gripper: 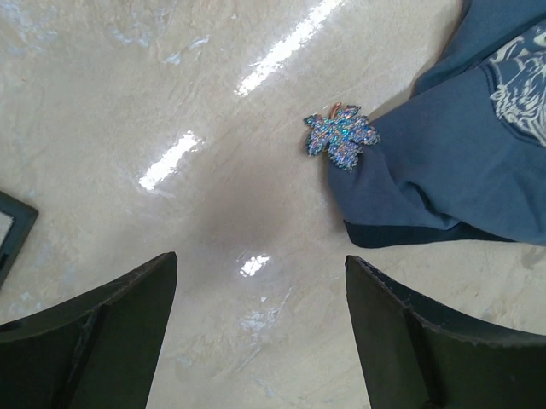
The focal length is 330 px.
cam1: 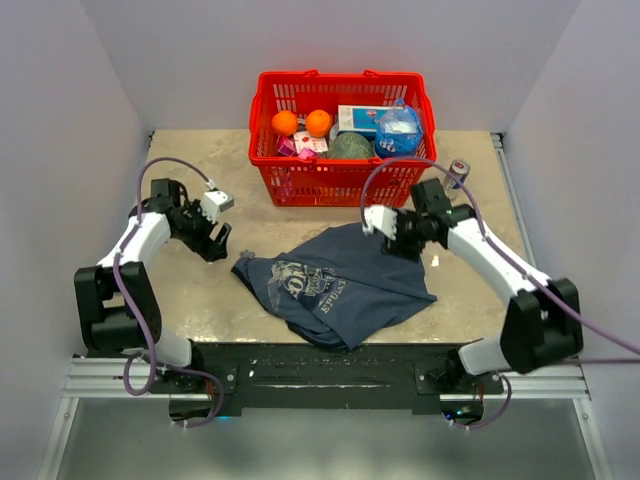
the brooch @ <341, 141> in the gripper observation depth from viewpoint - 18.9 centimeters.
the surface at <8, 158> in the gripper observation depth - 18.7 centimeters.
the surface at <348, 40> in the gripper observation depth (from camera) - 18.8 centimeters.
